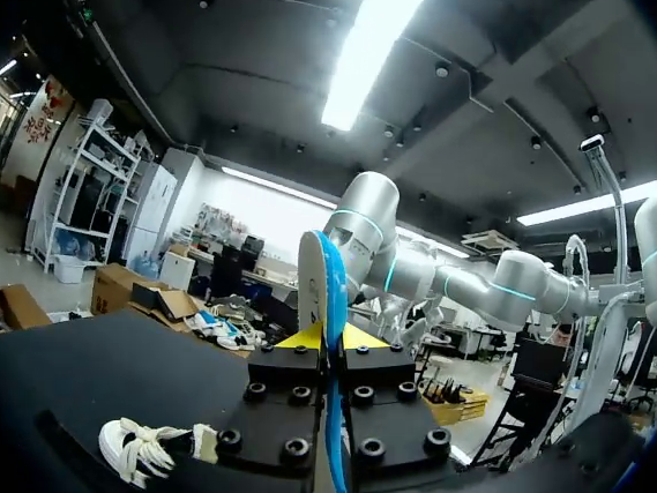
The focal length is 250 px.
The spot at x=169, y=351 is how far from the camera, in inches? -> roughly 19.6 in
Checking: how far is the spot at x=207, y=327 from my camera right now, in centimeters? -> roughly 125.7 cm
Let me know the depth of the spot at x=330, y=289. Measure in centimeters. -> roughly 11.3 cm
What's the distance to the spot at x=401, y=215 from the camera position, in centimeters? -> roughly 500.9 cm
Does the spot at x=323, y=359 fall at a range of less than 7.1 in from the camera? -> yes
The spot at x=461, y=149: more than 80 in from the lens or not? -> yes
